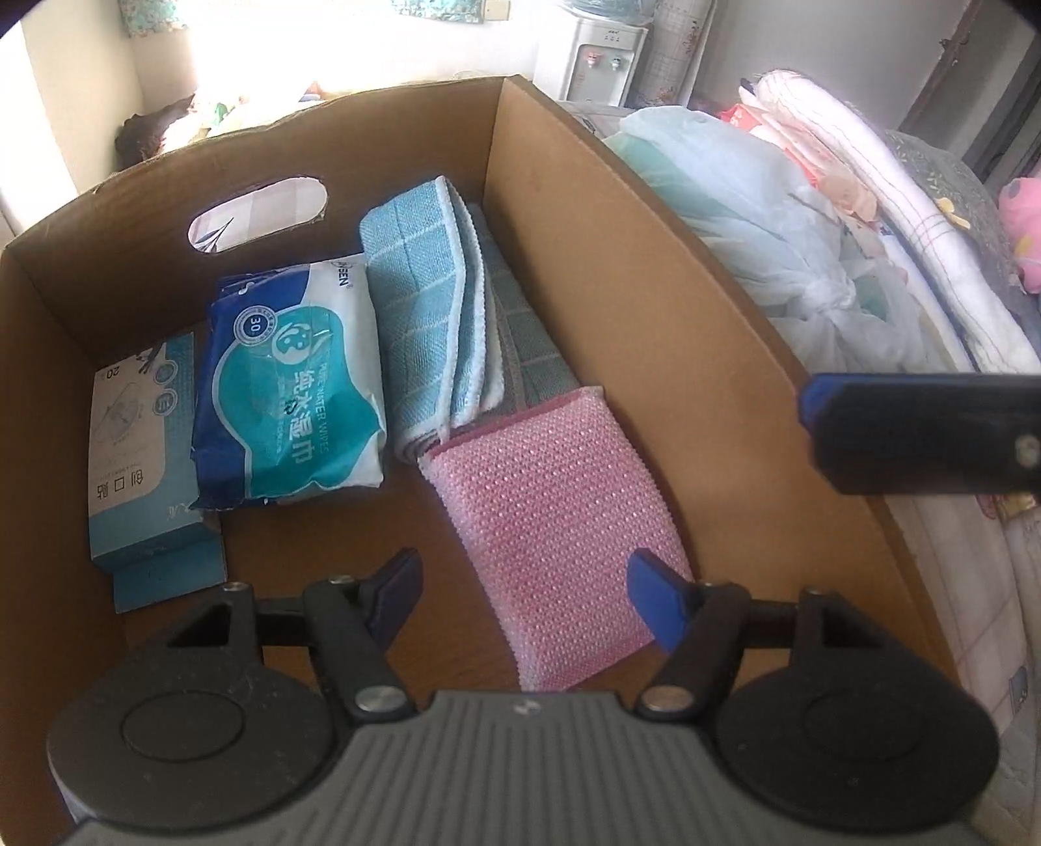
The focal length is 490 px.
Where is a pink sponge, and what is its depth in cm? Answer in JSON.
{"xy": [547, 494], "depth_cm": 18.9}
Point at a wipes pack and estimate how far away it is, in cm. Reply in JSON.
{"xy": [291, 418], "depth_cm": 18.1}
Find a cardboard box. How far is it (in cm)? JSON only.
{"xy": [641, 310], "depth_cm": 18.0}
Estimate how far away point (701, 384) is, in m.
0.17
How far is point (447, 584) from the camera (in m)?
0.21
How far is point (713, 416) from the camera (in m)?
0.17
